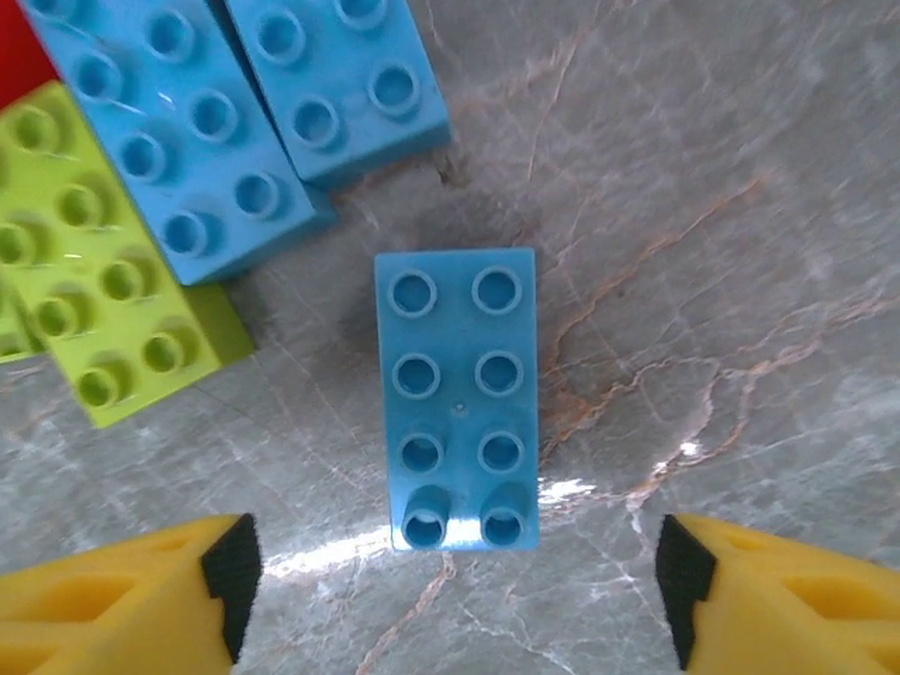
- To bring the lime green lego at (132, 336) and the gripper together by moving only the lime green lego at (132, 336), which way should it go in the camera view: left or right?
- Right
- Measuring each object's horizontal distance from the right edge of the image, which is closer, the lime green lego at (132, 336) or the light blue brick at (457, 315)?
- The light blue brick
